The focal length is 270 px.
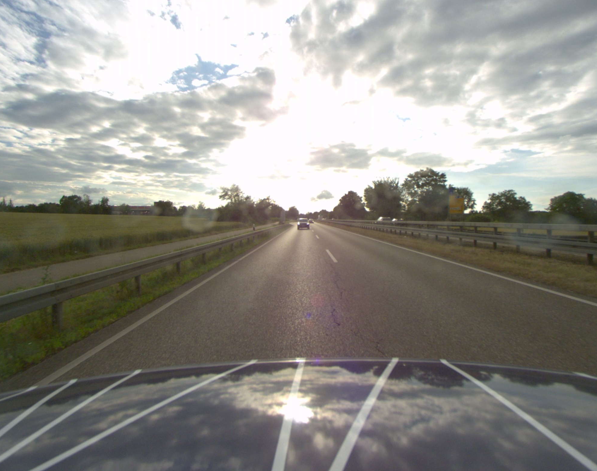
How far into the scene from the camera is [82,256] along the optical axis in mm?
14820

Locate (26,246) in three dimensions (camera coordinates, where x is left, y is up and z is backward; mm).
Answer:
(12575, -456, -12957)

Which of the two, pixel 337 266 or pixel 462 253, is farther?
pixel 462 253

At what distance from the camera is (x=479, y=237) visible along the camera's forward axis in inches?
482

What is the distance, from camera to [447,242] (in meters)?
15.8

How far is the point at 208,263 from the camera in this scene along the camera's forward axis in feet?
35.9

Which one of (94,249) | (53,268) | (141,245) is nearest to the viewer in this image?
(53,268)

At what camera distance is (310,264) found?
388 inches

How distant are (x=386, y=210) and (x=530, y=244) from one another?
189 ft

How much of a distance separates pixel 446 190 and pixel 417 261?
40.5 meters

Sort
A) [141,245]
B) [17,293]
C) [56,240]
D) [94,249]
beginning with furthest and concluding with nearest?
[141,245], [94,249], [56,240], [17,293]

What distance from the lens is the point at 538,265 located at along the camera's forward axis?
26.8ft

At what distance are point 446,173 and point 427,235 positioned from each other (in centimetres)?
3414

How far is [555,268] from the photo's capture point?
7.86 m

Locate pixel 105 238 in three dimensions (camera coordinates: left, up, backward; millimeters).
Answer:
(12328, -139, -17856)

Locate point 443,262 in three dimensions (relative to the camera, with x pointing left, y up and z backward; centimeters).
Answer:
(-497, -90, -931)

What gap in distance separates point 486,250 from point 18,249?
2114 cm

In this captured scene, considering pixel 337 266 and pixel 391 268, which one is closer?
pixel 391 268

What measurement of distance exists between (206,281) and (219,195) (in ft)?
242

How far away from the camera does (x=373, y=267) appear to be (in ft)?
29.6

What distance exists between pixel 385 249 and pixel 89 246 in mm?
16783

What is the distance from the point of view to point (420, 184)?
45516 millimetres
